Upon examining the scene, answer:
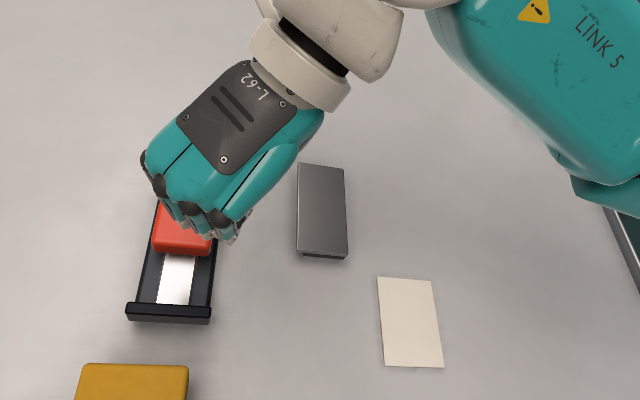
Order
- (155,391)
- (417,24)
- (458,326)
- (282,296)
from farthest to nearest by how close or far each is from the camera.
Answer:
(417,24), (458,326), (282,296), (155,391)

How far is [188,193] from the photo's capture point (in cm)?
15.8

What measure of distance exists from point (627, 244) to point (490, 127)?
0.188 meters

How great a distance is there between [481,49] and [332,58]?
0.052m

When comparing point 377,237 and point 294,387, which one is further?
point 377,237

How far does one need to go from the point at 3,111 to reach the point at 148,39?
0.146m

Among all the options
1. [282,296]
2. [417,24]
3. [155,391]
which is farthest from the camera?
[417,24]

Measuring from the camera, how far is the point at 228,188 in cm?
15.9

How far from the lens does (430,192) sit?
0.405 metres

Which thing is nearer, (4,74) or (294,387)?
(294,387)

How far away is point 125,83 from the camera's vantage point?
373 mm

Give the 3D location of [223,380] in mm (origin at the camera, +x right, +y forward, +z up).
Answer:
(-64, 271, -120)

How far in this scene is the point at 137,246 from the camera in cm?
30.1

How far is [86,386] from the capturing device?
21.2cm

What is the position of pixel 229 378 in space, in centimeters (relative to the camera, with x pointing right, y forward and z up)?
(-6.0, 27.2, -11.9)

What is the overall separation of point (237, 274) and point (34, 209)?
152 mm

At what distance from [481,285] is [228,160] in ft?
0.950

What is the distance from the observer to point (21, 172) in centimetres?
30.6

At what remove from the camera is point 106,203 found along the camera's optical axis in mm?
311

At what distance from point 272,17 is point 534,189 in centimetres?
37.9

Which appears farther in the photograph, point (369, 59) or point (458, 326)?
point (458, 326)

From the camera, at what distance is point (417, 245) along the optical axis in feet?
1.207

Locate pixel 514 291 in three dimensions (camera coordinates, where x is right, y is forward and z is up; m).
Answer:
(0.177, 0.371, -0.083)
